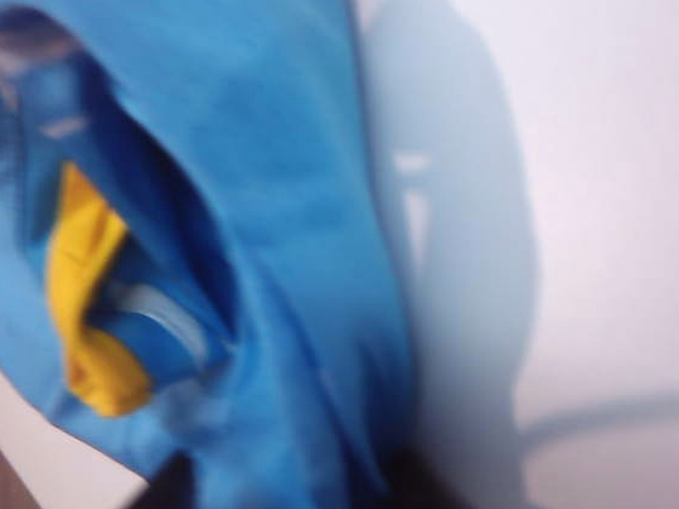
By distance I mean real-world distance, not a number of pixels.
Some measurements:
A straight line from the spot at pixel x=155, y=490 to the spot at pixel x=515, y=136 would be 7.8 centimeters long.
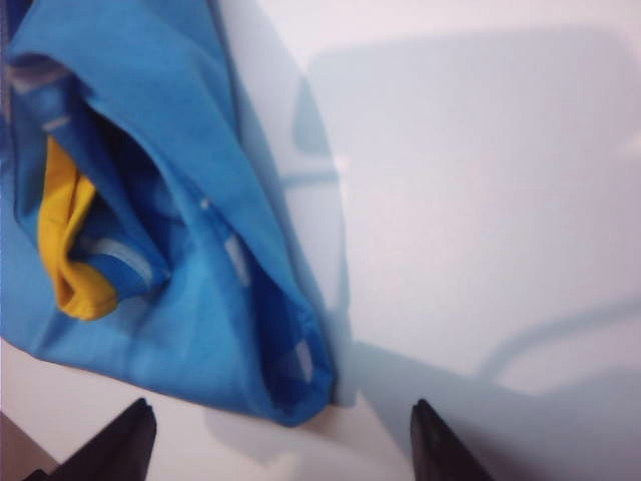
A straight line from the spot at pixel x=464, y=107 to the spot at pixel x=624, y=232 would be 4.4 centimeters long.
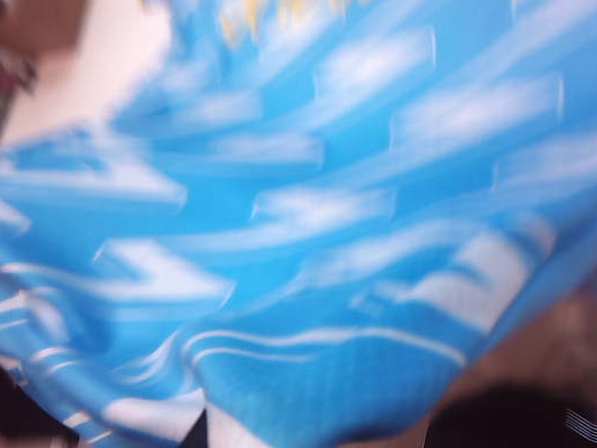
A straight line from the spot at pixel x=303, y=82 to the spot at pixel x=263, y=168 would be 5.8 centimeters long.
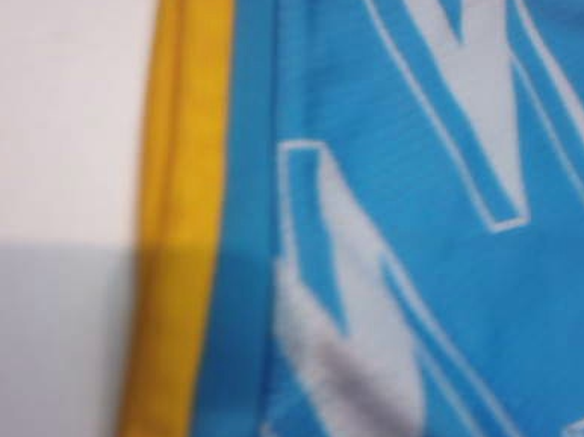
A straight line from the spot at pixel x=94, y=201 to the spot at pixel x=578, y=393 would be 11.5 centimeters long.
